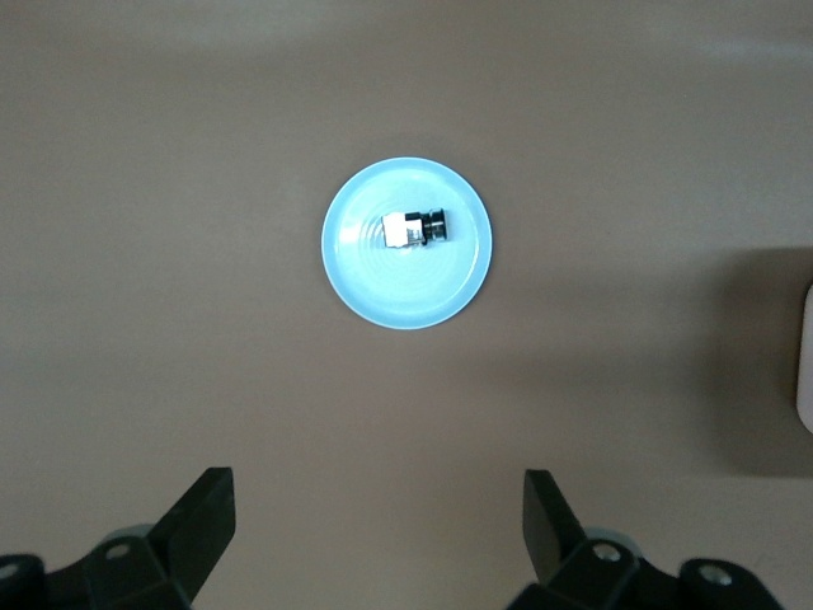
[request] In the wrist view, how should the gripper be shifted to sit in line with the light blue plate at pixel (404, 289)?
[reply] right: 0.00 m, up: 0.05 m
